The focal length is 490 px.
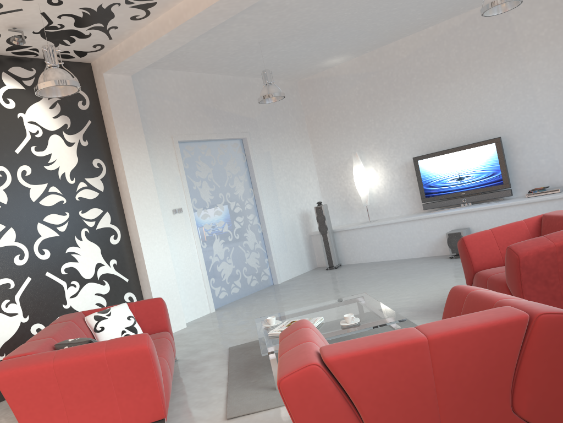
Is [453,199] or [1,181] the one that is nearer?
[1,181]

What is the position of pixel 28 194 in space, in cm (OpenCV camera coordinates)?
(-272, -19, 524)

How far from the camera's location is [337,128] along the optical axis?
8961mm

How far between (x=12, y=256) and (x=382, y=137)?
5.92 m

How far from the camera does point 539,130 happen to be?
6.92 m

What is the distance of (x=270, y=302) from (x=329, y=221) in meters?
2.30

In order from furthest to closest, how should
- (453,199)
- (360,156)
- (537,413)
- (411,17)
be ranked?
(360,156) > (453,199) > (411,17) > (537,413)

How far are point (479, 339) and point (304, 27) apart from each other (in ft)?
18.0

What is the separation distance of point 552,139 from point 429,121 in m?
1.81

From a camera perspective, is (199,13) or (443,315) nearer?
(443,315)

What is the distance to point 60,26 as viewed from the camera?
4.86m

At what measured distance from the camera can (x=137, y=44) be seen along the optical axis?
544 cm

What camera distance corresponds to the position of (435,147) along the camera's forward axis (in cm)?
788

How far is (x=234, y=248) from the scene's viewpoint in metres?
7.56

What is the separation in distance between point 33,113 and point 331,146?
5.22m

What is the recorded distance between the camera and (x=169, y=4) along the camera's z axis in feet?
16.1

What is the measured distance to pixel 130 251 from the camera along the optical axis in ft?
19.9

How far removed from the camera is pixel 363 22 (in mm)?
6730

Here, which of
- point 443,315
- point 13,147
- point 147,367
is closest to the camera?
point 443,315

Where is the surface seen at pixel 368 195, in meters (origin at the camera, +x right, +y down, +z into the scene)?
(1.50, -0.28, 8.42)

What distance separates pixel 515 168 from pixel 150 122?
5.29 metres

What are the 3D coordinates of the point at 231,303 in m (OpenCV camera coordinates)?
(-0.75, 1.37, 7.25)

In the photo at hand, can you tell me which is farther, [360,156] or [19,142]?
[360,156]
